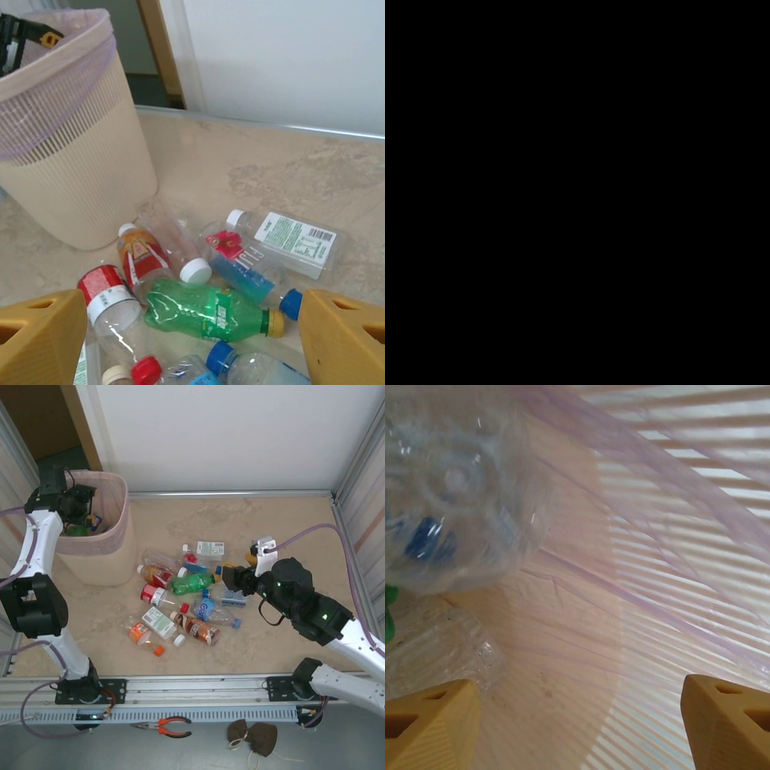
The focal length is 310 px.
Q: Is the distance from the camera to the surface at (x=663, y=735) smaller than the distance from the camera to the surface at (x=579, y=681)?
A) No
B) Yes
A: B
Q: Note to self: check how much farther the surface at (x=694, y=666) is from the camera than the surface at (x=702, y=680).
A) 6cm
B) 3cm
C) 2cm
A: A
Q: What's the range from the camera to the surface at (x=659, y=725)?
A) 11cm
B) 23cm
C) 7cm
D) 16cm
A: D
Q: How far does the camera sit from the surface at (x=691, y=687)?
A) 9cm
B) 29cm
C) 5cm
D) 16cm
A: A
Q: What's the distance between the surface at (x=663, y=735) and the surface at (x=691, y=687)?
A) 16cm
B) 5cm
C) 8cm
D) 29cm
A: C
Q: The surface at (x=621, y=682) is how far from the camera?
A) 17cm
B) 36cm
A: A
